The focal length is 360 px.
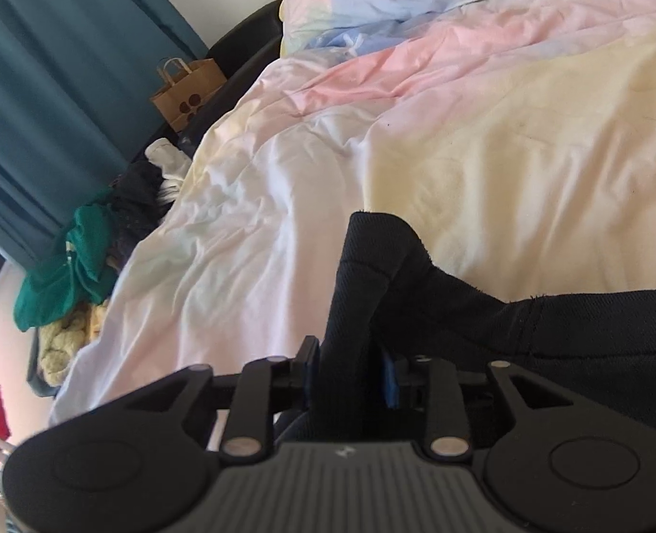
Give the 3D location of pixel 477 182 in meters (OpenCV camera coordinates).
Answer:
(0.092, -0.052, 0.203)

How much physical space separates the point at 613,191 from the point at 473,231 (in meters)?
0.09

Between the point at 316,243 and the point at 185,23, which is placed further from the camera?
the point at 185,23

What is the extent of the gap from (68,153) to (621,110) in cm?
155.9

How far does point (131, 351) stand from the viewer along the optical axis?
287 millimetres

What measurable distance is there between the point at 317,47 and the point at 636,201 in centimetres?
54.8

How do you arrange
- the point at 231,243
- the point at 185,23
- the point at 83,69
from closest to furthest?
the point at 231,243
the point at 83,69
the point at 185,23

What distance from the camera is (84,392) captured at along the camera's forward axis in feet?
0.96

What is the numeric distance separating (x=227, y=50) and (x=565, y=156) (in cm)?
148.4

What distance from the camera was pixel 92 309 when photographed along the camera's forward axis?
96.6 centimetres

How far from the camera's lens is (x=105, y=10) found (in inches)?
41.08

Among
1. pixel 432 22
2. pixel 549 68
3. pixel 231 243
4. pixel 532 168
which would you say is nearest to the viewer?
pixel 532 168

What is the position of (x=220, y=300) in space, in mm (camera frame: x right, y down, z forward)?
(-85, 27, 272)

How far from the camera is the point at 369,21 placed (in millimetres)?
479

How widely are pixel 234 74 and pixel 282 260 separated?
85.2 cm

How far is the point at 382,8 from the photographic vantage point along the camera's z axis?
454mm

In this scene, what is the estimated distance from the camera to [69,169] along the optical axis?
1.09m

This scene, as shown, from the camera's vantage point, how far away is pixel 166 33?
1307mm

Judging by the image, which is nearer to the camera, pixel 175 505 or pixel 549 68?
pixel 175 505

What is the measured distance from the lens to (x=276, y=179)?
12.92 inches

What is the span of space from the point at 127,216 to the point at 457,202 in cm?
98.0

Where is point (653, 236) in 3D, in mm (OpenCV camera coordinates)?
(159, -14, 119)

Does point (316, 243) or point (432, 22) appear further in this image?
point (432, 22)
